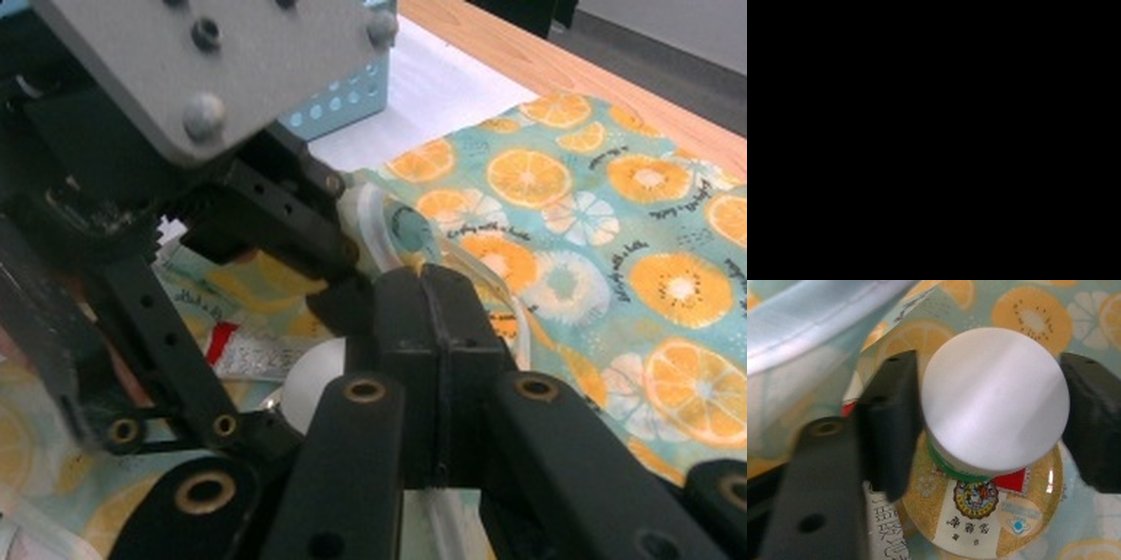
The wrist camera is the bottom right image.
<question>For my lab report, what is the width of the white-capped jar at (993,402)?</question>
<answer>Approximately 3.7 centimetres.</answer>
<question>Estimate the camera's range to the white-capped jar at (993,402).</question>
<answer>Approximately 7.7 centimetres.</answer>
